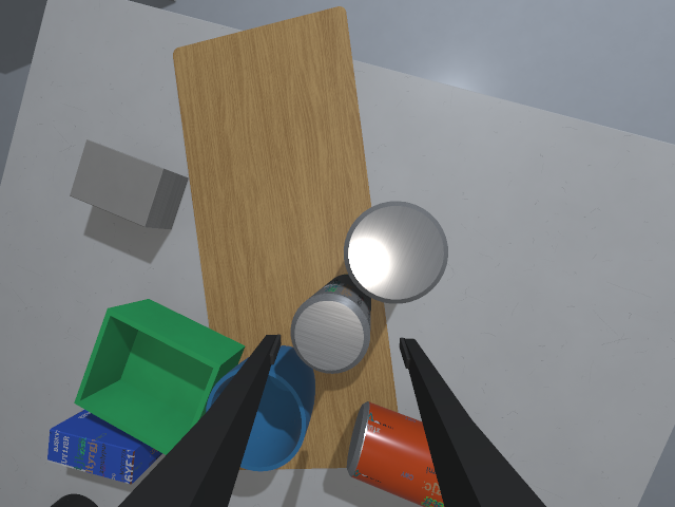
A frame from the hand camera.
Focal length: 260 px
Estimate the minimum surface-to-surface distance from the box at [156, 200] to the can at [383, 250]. 8.6 inches
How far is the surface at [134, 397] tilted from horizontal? 90 deg
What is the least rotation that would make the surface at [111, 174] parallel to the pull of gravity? 90 deg
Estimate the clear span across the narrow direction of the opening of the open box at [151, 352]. 4.1 inches
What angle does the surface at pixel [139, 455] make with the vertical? 1 deg
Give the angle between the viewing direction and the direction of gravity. 8 deg
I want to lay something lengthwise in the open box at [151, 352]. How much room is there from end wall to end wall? 5.0 inches
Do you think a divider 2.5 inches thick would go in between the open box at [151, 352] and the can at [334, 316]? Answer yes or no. Yes
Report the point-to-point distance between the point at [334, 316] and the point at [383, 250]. 2.3 inches
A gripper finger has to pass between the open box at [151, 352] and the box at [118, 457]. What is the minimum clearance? 0.8 inches
